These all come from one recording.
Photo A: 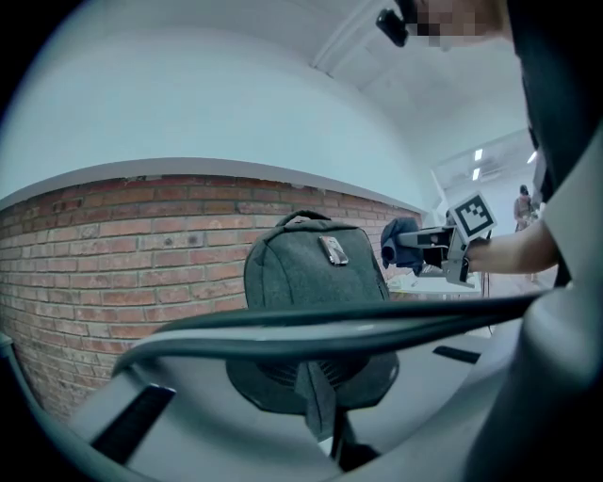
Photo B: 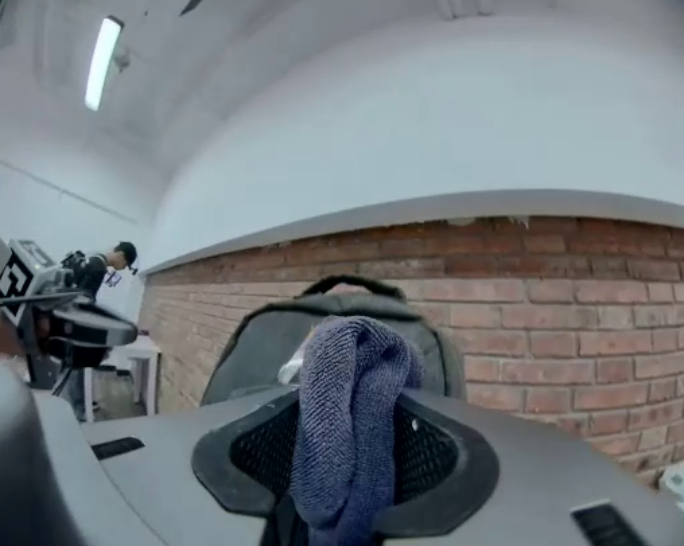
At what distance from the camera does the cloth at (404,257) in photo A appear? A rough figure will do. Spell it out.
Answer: two hundred sixty-one millimetres
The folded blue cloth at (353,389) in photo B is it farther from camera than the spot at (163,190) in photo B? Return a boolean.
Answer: false
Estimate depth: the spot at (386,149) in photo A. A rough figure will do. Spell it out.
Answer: nine hundred ninety-five millimetres
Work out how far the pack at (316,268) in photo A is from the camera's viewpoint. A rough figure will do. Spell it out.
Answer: two hundred sixteen millimetres
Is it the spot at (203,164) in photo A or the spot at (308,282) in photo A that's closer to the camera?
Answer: the spot at (308,282) in photo A
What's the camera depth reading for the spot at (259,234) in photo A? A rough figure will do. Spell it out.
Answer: five hundred twenty-nine millimetres
